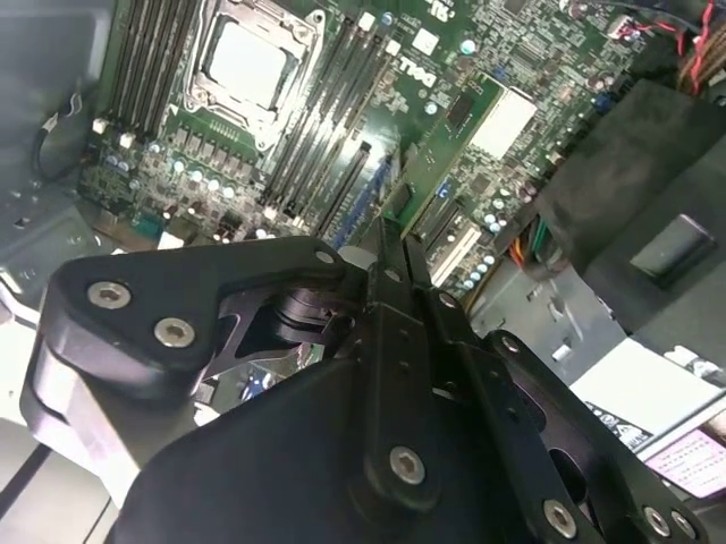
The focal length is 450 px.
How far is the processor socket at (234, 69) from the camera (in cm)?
30.0
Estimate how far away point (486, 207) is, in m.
0.342
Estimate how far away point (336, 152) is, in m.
0.327
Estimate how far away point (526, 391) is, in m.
0.109
